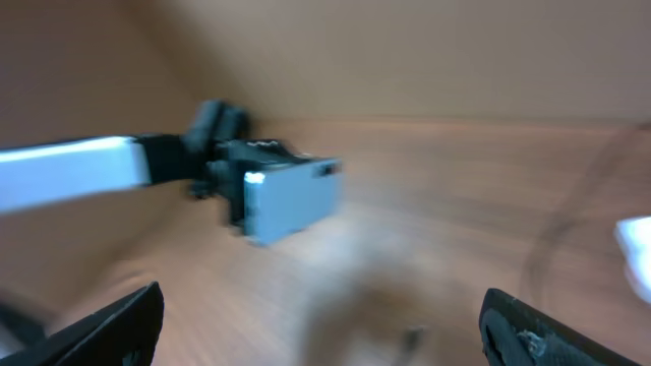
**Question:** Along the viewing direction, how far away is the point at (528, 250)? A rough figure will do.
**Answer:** 0.42 m.

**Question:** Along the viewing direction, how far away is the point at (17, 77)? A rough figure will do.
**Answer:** 0.76 m.

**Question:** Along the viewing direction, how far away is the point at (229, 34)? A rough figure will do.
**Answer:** 0.86 m.

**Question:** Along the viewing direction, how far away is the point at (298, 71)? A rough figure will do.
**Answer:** 0.82 m.

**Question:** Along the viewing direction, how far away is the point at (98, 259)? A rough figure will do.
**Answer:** 0.88 m.

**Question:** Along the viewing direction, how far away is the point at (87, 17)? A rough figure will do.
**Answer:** 0.83 m.

